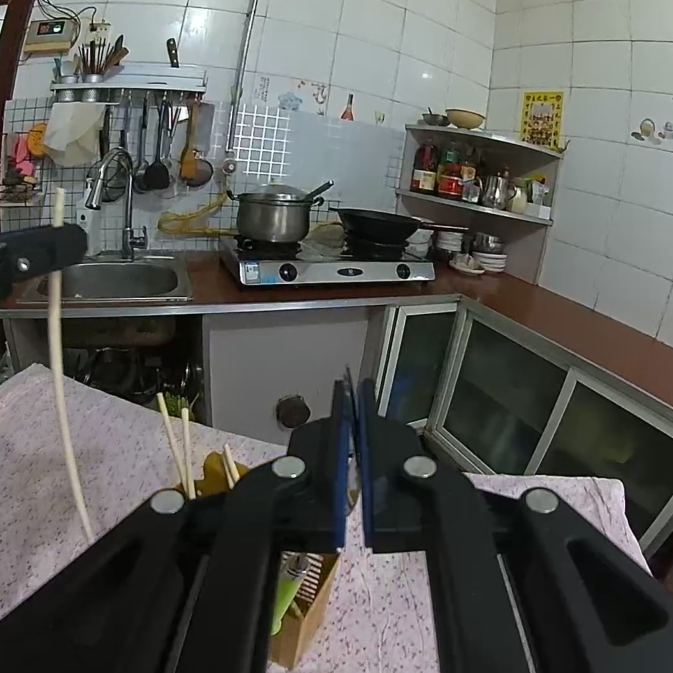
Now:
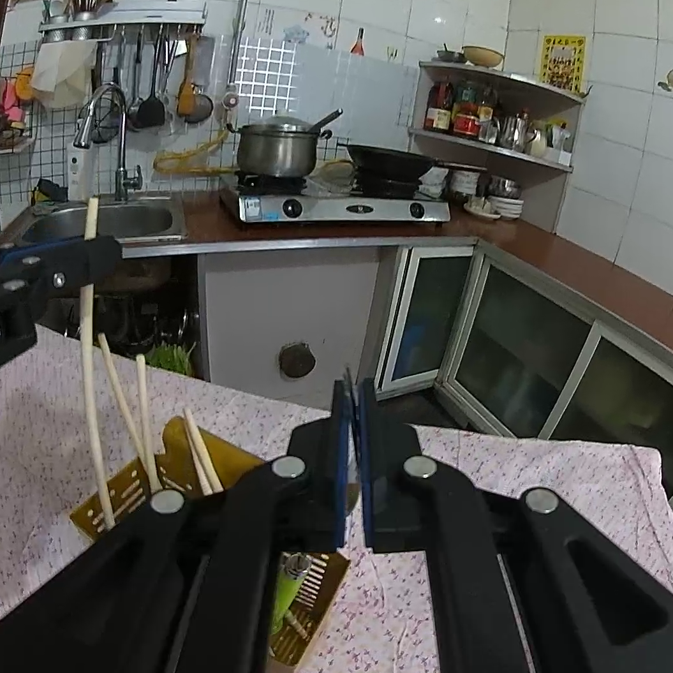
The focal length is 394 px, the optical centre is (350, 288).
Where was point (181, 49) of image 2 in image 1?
[183, 115]
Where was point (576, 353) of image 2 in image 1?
[554, 398]
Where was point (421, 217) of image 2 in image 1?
[408, 277]
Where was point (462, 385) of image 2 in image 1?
[450, 432]
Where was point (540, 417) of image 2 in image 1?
[524, 457]
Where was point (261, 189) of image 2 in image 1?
[259, 253]
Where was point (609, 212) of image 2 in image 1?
[587, 261]
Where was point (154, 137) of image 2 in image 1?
[158, 199]
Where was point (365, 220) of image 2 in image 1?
[355, 282]
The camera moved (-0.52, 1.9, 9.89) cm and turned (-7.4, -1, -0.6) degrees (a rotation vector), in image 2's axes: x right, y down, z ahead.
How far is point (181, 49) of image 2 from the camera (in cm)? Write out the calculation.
Same point in image 1: (183, 115)
Lens distortion: too large to triangulate
Depth by eye ≈ 106.5 cm
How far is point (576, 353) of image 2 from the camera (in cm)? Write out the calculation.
Same point in image 1: (554, 398)
Lens distortion: too large to triangulate
Depth by eye ≈ 100.4 cm
